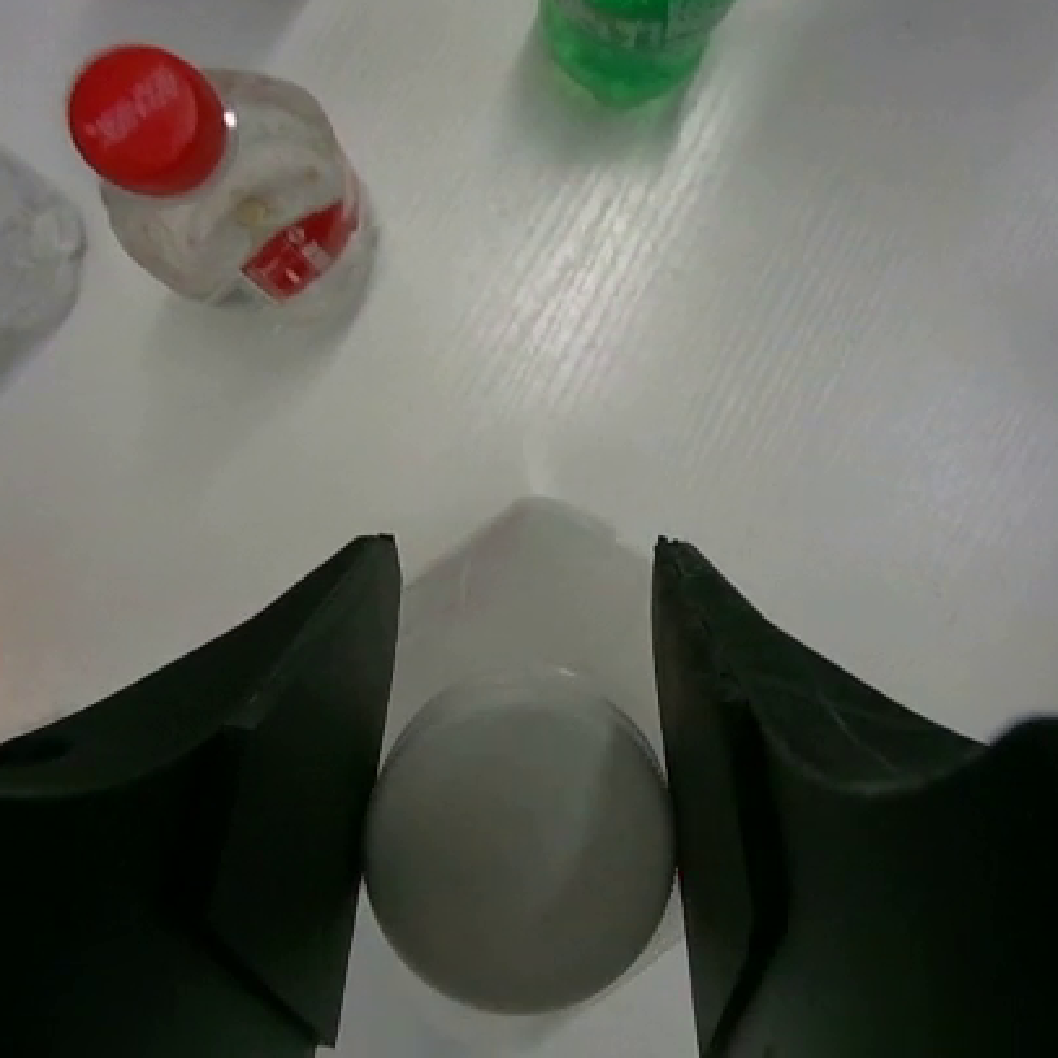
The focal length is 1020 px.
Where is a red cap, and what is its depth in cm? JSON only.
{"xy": [146, 115], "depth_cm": 20.8}
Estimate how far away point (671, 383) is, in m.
0.37
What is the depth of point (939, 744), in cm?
7.6
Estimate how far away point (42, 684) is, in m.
0.36
